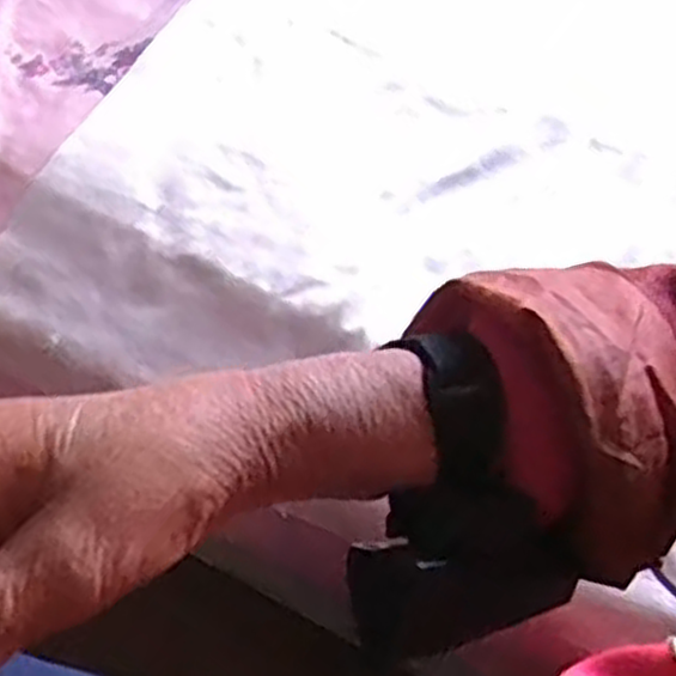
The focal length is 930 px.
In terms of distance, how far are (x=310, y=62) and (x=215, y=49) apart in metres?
0.097

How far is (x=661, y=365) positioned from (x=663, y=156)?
647 mm

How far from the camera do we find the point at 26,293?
764 mm

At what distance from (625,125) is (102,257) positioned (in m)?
0.506

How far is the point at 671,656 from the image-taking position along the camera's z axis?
509 millimetres

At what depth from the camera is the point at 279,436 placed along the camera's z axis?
0.259 m

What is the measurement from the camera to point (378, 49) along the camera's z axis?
0.950 metres

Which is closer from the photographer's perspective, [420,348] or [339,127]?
[420,348]

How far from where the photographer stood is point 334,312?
2.422 feet

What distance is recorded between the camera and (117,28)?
937mm

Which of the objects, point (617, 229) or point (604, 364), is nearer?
point (604, 364)

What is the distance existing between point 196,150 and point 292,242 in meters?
0.139

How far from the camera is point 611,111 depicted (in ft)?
2.919

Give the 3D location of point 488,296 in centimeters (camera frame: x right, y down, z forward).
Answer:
(4.7, -1.3, 28.6)

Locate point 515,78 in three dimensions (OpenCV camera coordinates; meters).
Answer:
(0.178, -0.261, 0.909)

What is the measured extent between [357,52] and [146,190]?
0.946 ft

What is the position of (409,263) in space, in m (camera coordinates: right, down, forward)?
(0.061, -0.063, 0.778)

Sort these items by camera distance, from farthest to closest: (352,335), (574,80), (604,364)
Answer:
(574,80), (352,335), (604,364)

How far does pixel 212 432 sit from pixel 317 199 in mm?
581

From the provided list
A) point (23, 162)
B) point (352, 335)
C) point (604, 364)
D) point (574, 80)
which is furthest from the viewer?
point (574, 80)

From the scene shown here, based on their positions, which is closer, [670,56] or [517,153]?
[517,153]

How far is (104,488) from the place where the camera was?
0.234m

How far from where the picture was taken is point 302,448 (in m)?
0.263
